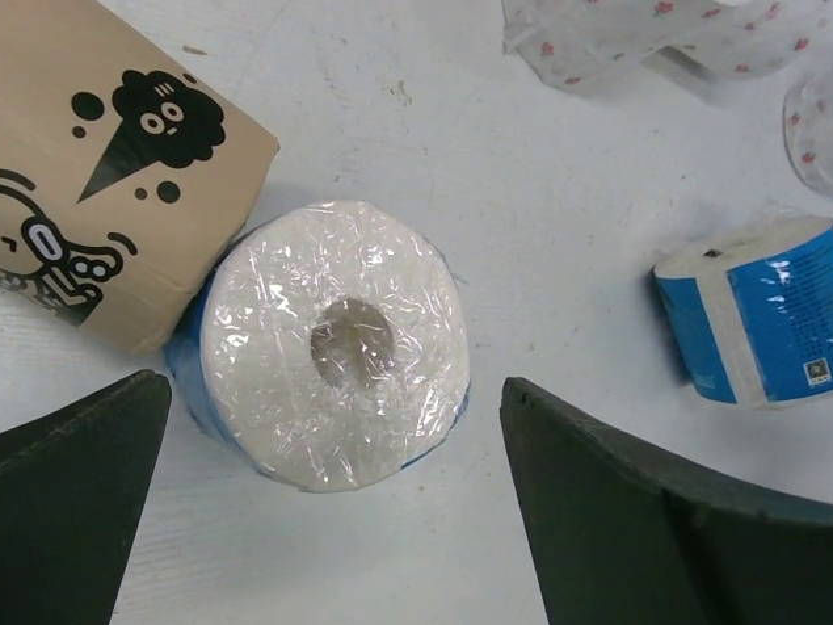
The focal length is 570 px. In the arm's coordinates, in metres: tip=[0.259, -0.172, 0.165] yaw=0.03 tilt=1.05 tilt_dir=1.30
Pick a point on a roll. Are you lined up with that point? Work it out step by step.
Roll: pixel (318, 355)
Going straight down, the gripper lands at: (267, 382)
Gap right in the picture ≈ 0.019 m
Gap up in the picture ≈ 0.010 m
Picture right, in the arm's axes = (cos(yaw), sin(yaw)) = (cos(0.03), sin(0.03)) = (1.000, 0.030)
Picture up, in the arm's axes = (-sin(yaw), cos(yaw)) = (-0.030, 1.000)
Move = gap right × picture right + gap up × picture up = 0.019 × (1.000, 0.030) + 0.010 × (-0.030, 1.000) = (0.019, 0.011) m
Target = tip + move = (0.259, -0.172) + (0.019, 0.011) = (0.278, -0.161) m
Length of the move = √(0.019² + 0.011²) = 0.022 m
Lined up (within 0.02 m)? 0.022 ≥ 0.02, so no
